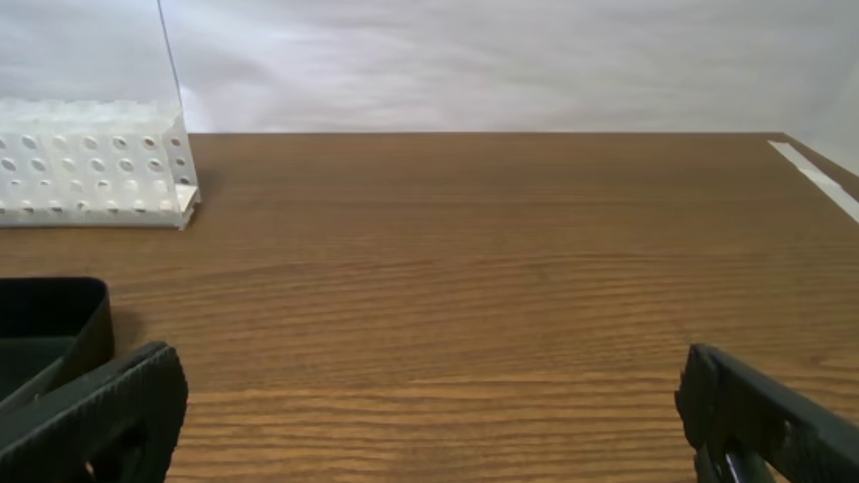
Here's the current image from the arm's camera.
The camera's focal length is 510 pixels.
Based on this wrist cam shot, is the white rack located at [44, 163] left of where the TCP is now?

yes

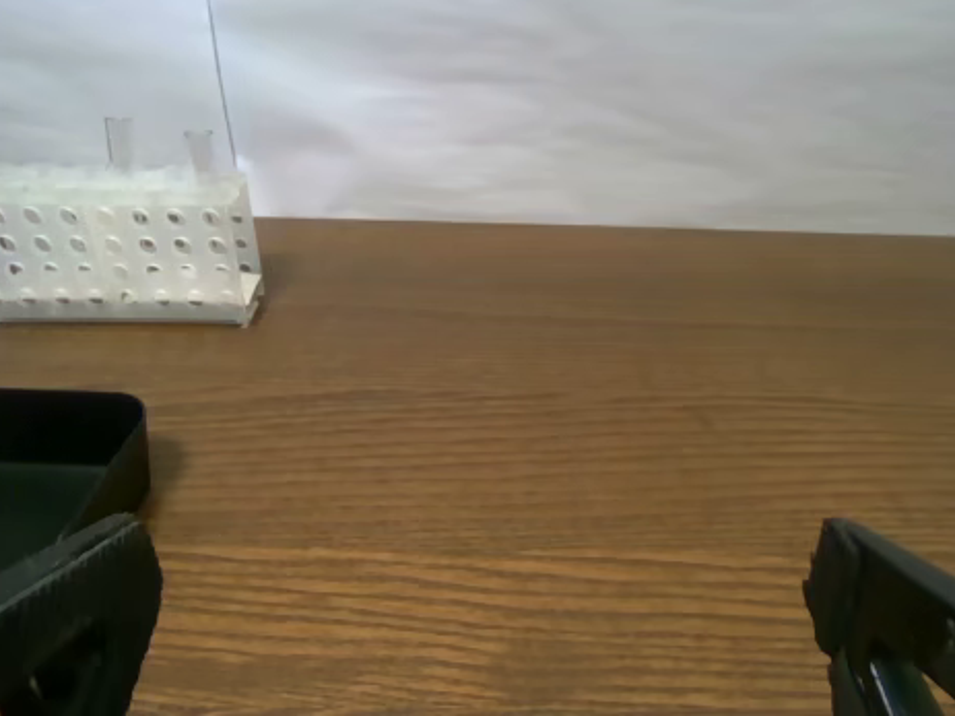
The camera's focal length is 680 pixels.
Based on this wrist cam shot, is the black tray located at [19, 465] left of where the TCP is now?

yes

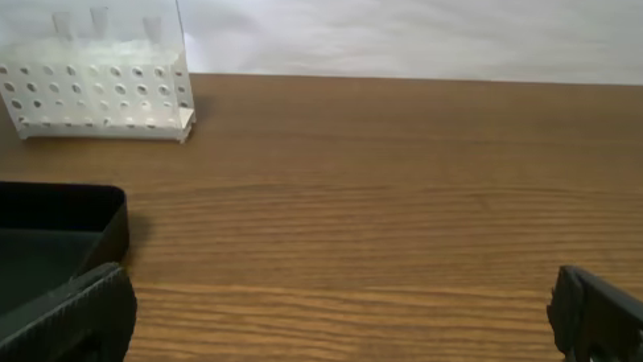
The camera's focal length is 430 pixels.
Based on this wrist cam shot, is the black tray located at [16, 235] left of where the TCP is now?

yes

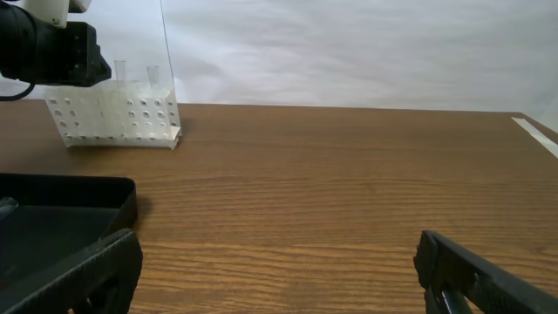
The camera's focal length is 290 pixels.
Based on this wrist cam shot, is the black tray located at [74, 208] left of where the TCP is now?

yes

